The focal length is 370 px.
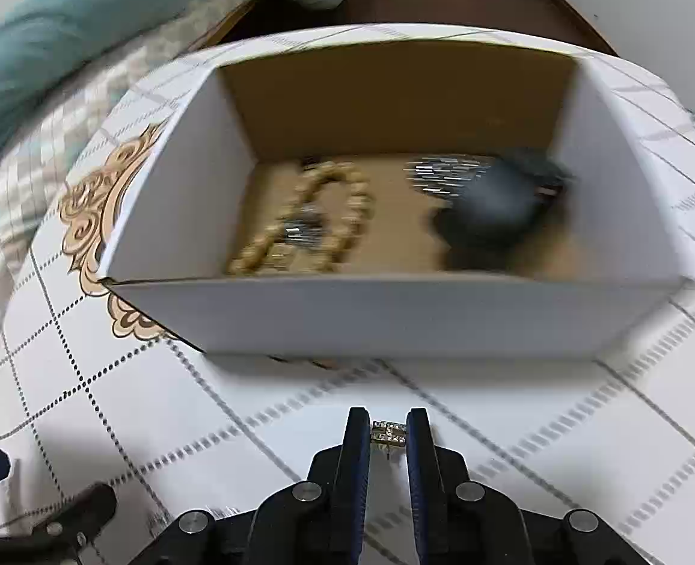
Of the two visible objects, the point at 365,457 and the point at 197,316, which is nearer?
the point at 365,457

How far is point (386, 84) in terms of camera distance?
0.157 metres

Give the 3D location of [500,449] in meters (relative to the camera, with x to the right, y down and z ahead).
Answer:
(0.057, 0.062, 0.121)

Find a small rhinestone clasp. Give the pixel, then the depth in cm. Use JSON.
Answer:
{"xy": [388, 432], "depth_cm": 12.4}

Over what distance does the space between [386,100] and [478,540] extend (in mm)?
177

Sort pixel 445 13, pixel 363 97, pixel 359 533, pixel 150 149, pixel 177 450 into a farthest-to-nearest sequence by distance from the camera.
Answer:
pixel 445 13
pixel 150 149
pixel 363 97
pixel 177 450
pixel 359 533

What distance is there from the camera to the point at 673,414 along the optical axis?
11.0 cm

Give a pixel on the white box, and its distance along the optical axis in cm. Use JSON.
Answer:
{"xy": [390, 313], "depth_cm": 10.2}

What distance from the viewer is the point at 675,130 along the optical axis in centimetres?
19.1

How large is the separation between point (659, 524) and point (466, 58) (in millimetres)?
223

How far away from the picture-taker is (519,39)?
10.24 inches

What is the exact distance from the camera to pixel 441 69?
146mm

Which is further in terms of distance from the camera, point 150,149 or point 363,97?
point 150,149

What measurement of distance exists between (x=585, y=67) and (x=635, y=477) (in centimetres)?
18.1

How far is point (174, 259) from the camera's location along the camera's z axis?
13.5cm

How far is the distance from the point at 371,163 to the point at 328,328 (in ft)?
0.361

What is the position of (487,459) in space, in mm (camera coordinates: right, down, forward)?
(52, 65, 120)

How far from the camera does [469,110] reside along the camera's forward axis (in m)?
0.163

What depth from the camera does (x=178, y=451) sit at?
139mm
